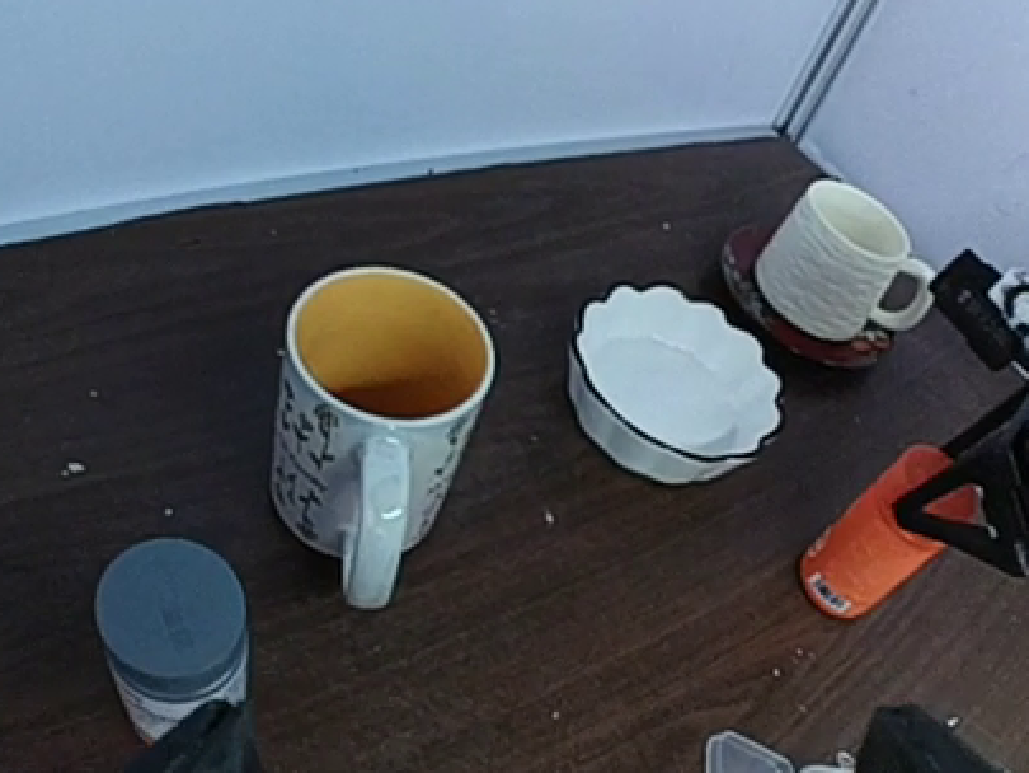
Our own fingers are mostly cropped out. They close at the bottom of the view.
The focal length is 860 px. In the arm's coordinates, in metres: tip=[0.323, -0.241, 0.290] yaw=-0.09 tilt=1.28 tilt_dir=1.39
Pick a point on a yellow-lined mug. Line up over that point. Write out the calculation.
Yellow-lined mug: at (387, 354)
Spot straight below the gripper: below the picture
Gap right in the picture: about -0.026 m
Gap up in the picture: about 0.247 m
Picture right, in the arm's axes = (cos(yaw), sin(yaw)) = (cos(-0.09), sin(-0.09)) = (0.996, -0.090)
Picture up, in the arm's axes = (-sin(yaw), cos(yaw)) = (0.090, 0.996)
Move = gap right * picture right + gap up * picture up = -0.026 * (0.996, -0.090) + 0.247 * (0.090, 0.996) = (-0.004, 0.248) m
Goal = tip + move = (0.323, -0.241) + (-0.004, 0.248) = (0.319, 0.007) m
Distance to move = sqrt((-0.004)^2 + 0.248^2) = 0.248 m
Lined up before moving (within 0.02 m)? 0.248 >= 0.02, so no
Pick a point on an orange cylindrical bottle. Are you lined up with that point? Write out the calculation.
Orange cylindrical bottle: at (867, 555)
Spot straight below the gripper: below the picture
Gap right in the picture: about 0.245 m
Gap up in the picture: about 0.206 m
Picture right, in the arm's axes = (cos(yaw), sin(yaw)) = (cos(-0.09), sin(-0.09)) = (0.996, -0.090)
Picture up, in the arm's axes = (-sin(yaw), cos(yaw)) = (0.090, 0.996)
Move = gap right * picture right + gap up * picture up = 0.245 * (0.996, -0.090) + 0.206 * (0.090, 0.996) = (0.263, 0.183) m
Goal = tip + move = (0.323, -0.241) + (0.263, 0.183) = (0.586, -0.058) m
Distance to move = sqrt(0.263^2 + 0.183^2) = 0.320 m
Lined up (within 0.02 m)? 0.320 >= 0.02, so no
